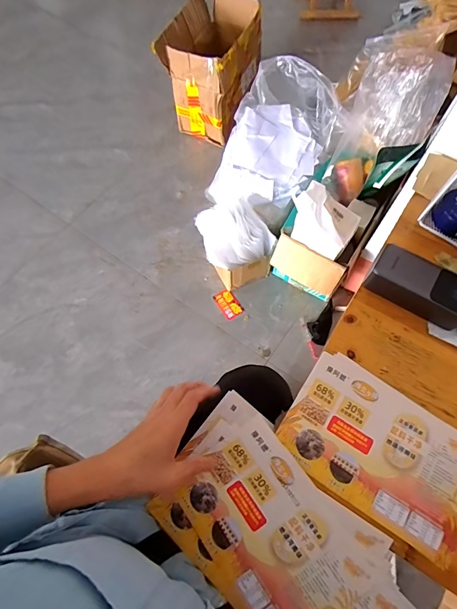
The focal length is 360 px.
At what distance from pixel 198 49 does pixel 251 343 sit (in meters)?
0.94

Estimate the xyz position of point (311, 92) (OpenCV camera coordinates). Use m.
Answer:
(0.219, -0.561, 0.939)

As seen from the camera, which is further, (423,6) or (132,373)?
(423,6)

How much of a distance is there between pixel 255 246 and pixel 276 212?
13.7 cm

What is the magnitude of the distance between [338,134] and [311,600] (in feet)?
3.16

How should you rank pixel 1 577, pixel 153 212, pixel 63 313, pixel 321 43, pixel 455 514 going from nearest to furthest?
pixel 1 577
pixel 455 514
pixel 63 313
pixel 153 212
pixel 321 43

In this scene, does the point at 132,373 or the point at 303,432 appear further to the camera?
the point at 132,373

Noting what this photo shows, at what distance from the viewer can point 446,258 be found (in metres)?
0.50

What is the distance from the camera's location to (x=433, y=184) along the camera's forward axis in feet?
1.80

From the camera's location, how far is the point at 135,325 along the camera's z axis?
1.02 metres

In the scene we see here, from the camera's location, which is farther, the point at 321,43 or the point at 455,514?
the point at 321,43

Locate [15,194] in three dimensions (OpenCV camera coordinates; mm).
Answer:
(-683, -355, 1142)

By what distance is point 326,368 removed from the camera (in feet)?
1.48

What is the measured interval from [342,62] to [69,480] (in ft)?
6.06

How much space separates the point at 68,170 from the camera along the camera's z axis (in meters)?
1.20

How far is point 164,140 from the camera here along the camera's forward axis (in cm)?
126.5

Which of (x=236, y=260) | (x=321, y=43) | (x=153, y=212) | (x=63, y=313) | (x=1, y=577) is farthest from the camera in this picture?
(x=321, y=43)

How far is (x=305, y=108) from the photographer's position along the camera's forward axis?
989 millimetres

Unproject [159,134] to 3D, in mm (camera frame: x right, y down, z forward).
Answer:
(-248, -613, 1277)

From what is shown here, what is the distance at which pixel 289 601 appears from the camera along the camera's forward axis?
379mm

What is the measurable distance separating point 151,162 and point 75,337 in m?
0.66

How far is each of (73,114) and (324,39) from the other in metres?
1.08

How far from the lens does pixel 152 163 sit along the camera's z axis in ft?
4.07
